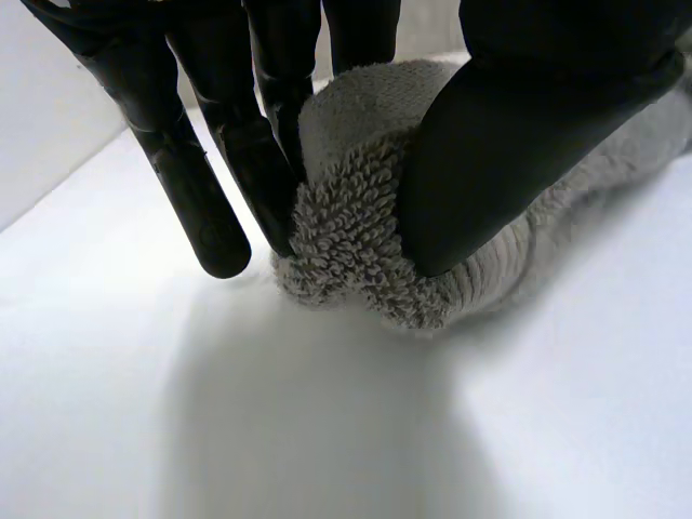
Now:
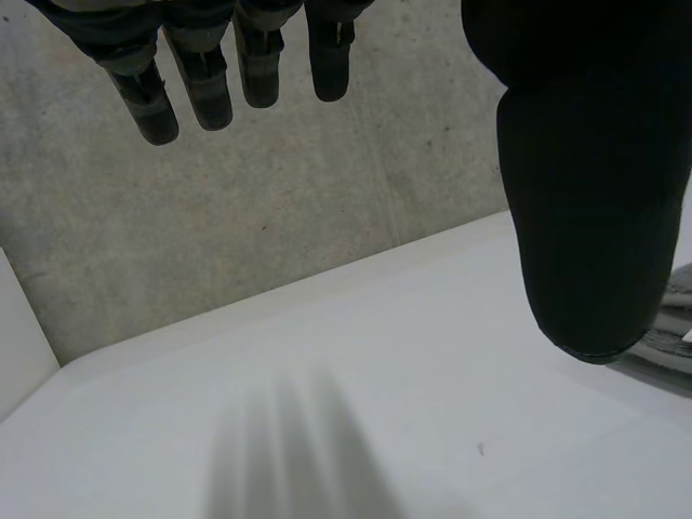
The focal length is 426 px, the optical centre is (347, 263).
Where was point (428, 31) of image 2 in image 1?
out of view
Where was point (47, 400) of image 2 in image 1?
[124, 147]
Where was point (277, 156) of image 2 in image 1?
out of view
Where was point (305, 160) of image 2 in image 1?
out of view
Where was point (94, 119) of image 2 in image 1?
out of view
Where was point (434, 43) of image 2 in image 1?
out of view
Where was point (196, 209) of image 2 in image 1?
out of view
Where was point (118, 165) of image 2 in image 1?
out of view
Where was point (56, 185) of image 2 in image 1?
out of view
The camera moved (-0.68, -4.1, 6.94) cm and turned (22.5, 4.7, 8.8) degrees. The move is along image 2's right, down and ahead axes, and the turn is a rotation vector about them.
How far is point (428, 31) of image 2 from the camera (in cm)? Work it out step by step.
In image 1: out of view, so can't triangulate
Estimated depth ≈ 69.1 cm
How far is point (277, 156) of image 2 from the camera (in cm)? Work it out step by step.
In image 1: out of view, so can't triangulate
Estimated depth ≈ 66.9 cm
